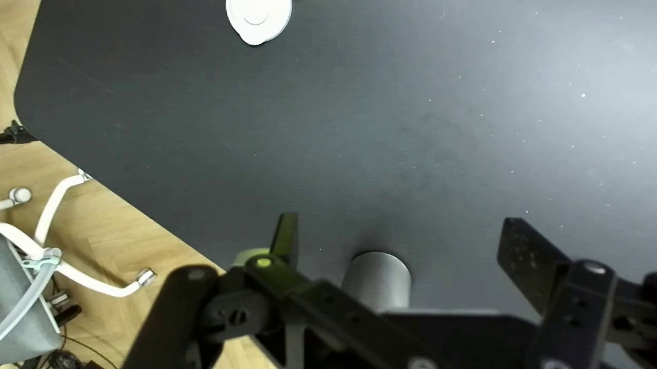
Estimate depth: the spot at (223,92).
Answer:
Maybe 52.9 cm.
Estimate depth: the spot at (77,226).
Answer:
Maybe 159.6 cm.
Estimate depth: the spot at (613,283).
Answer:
Maybe 10.9 cm.
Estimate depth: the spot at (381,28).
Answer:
Maybe 46.4 cm.
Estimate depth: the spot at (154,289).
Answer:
Maybe 158.7 cm.
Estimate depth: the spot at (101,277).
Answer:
Maybe 163.2 cm.
